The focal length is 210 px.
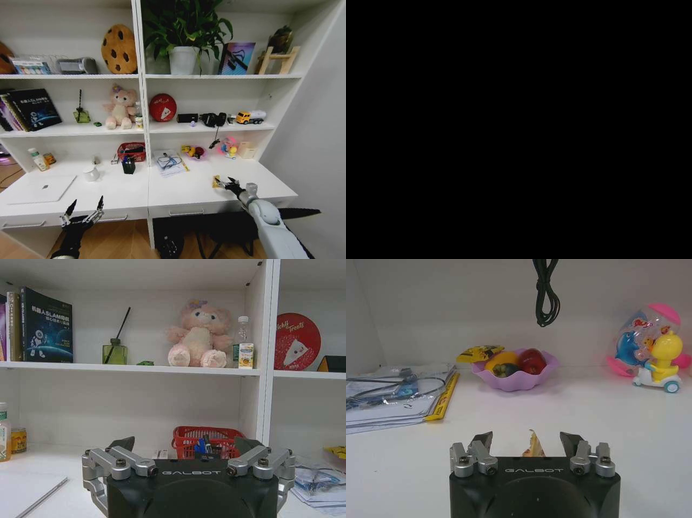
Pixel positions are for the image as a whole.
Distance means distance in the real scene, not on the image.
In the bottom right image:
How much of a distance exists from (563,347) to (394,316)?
0.504 meters

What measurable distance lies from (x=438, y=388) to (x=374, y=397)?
0.418 feet

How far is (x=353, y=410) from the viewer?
0.410m

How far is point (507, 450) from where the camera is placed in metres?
0.307

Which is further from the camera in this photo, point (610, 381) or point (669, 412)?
point (610, 381)

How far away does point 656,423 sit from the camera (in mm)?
349

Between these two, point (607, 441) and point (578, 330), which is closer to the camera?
point (607, 441)

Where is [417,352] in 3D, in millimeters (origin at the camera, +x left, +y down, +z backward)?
(311, -118, -660)

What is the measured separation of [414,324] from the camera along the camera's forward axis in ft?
2.050

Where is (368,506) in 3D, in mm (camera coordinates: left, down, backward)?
(165, 130, -235)

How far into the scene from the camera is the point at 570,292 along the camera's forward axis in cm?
55.6

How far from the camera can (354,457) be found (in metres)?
0.308

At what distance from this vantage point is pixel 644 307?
50.0 cm

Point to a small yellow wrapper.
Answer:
(533, 446)

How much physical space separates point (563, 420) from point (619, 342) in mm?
266

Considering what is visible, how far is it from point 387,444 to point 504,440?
0.186 meters

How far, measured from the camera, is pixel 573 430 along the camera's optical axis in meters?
0.343

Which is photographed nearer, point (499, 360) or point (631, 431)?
point (631, 431)
